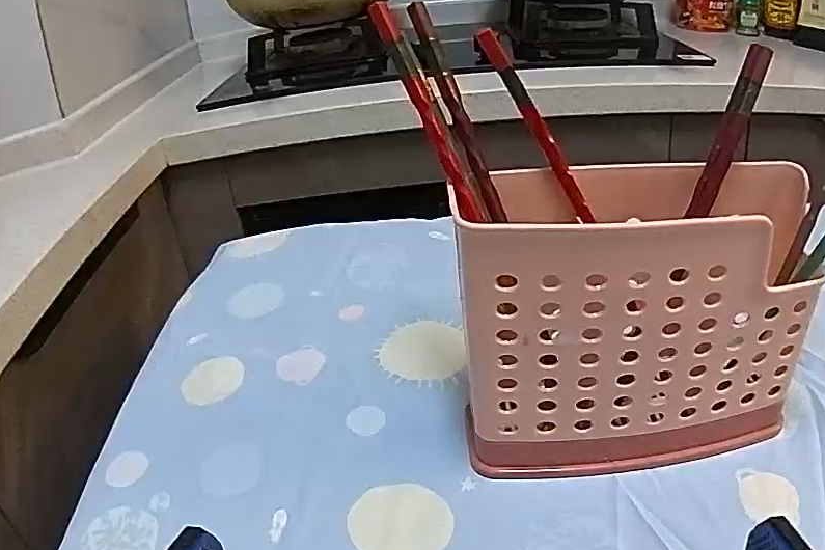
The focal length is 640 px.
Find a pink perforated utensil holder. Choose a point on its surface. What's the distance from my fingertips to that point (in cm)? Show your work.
Where the fingertips would meet: pixel (479, 505), depth ≈ 13.1 cm
Pink perforated utensil holder: pixel (631, 341), depth ≈ 28.9 cm
Ahead = object depth - fingertip depth = 28.9 - 13.1 = 15.8 cm
Right of the fingertips ≈ 7.0 cm
Down from the fingertips ≈ -3.3 cm
Total distance = sqrt(ahead^2 + right^2 + down^2) = sqrt(15.8^2 + 7.0^2 + (-3.3)^2) = 17.6 cm
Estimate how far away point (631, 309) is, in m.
0.280
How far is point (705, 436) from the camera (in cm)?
33.6
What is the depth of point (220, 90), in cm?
87.8
